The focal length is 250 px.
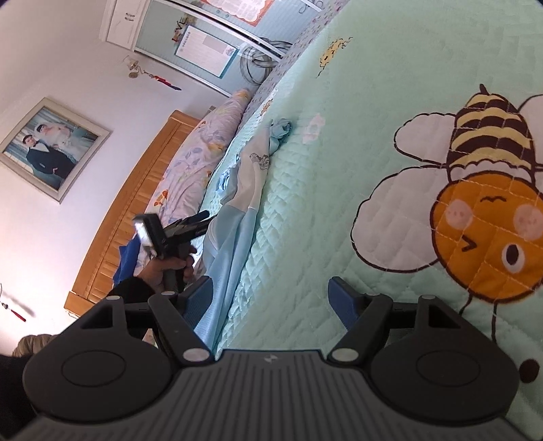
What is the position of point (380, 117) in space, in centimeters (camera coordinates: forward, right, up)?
(18.3, 8.7, 8.6)

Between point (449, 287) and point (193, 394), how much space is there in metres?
0.103

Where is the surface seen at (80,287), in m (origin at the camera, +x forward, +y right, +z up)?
(1.108, -1.119, -0.379)

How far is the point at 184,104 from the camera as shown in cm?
221.8

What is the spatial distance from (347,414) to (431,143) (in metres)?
0.143

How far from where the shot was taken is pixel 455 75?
11.5 cm

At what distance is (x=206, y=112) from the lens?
2.341 m

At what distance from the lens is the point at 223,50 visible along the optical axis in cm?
212.9

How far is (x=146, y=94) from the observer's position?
2.009 metres

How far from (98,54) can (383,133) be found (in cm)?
317.0

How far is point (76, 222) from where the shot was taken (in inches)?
53.14

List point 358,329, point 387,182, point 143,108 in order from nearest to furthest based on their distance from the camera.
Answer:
1. point 358,329
2. point 387,182
3. point 143,108

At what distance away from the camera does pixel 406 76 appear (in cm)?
16.9

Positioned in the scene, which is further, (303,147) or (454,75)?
(303,147)

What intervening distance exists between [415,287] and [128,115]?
95.24 inches

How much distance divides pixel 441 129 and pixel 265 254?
0.207 meters

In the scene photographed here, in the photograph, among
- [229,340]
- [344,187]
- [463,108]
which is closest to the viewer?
[463,108]

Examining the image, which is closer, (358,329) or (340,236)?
(358,329)

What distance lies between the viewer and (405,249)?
0.118 m

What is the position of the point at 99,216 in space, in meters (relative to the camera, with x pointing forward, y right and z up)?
(1.465, -1.230, 0.037)

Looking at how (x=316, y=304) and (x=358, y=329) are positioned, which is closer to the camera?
(x=358, y=329)

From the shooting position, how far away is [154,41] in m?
2.027

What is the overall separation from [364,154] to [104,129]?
222.4cm
